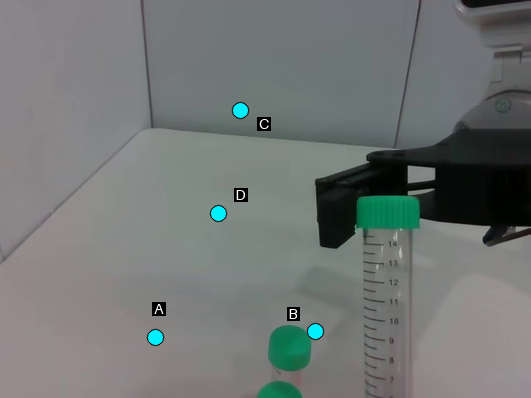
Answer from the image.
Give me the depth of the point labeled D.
Roughly 57.3 centimeters
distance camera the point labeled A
Roughly 40.4 centimeters
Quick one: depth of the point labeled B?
Roughly 41.8 centimeters
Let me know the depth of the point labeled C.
Roughly 76.9 centimeters
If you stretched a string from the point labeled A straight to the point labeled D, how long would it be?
Roughly 19.7 centimeters
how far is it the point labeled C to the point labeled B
Roughly 43.5 centimeters
